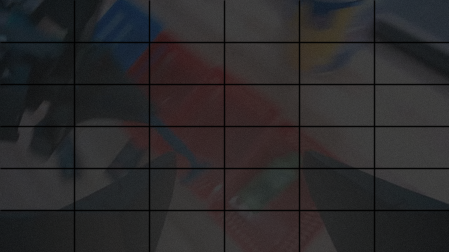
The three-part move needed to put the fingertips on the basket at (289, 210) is 80 mm to the right, 163 mm down and 156 mm forward.
